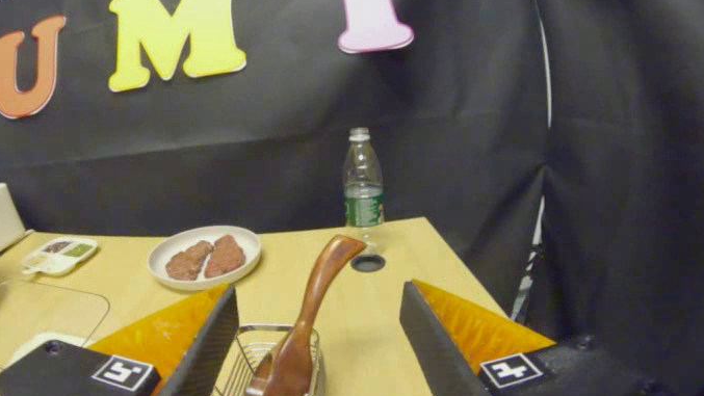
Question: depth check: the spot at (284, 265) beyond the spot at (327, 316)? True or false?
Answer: True.

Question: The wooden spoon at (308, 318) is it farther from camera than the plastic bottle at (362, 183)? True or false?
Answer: False.

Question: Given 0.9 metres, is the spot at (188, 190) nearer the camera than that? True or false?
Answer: True.

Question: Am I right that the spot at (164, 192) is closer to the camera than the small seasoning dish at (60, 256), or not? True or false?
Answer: False.

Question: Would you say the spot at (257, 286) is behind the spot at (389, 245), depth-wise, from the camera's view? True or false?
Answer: False.

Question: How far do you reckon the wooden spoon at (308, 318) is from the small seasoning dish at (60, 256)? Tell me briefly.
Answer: It comes to 0.600 metres.

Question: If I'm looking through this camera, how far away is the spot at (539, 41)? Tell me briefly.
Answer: 0.701 metres.

